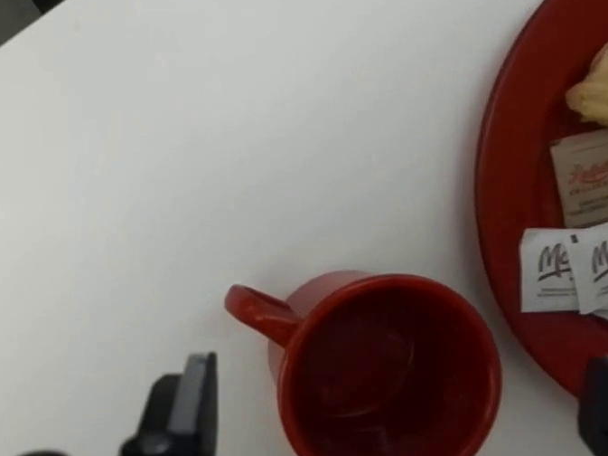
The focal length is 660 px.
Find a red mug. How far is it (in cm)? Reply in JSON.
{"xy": [384, 356], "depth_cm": 34.6}
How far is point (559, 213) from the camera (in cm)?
34.9
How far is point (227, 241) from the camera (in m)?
0.336
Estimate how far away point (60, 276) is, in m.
0.329
